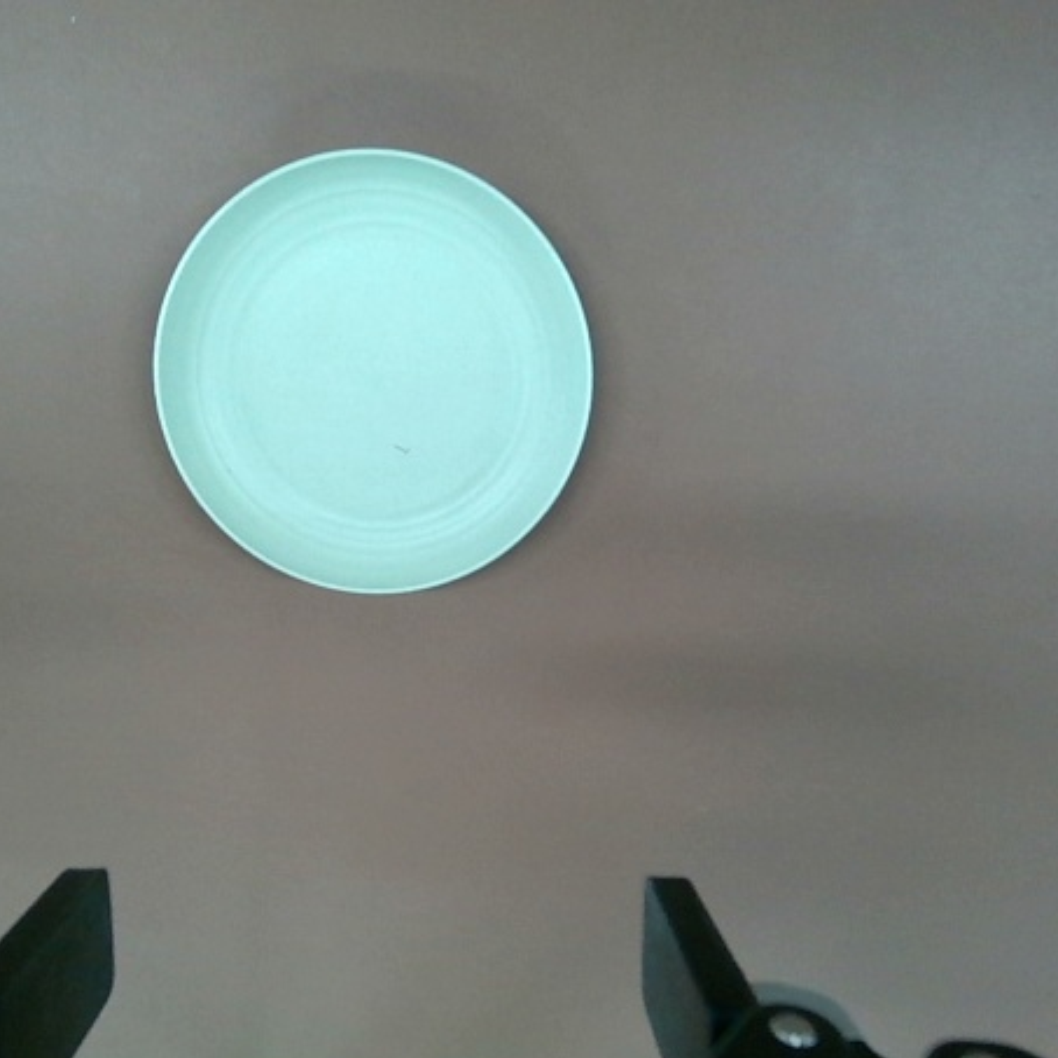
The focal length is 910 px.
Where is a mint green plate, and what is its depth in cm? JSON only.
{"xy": [372, 372], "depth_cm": 48.6}
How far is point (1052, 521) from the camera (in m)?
0.504
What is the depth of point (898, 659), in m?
0.527
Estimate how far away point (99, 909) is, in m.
0.147
